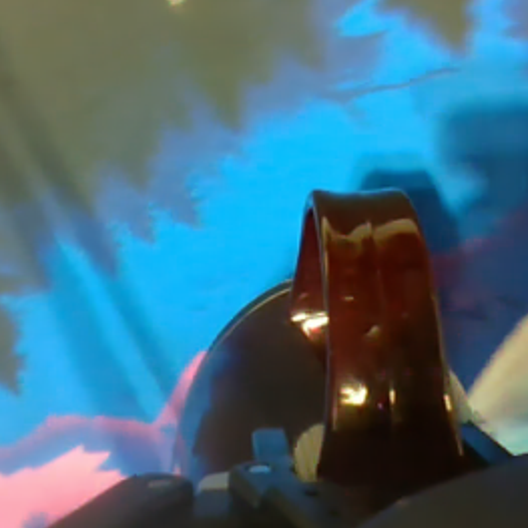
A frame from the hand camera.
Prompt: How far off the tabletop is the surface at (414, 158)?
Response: Approximately 0.000 metres

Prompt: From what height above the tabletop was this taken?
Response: Approximately 0.429 metres

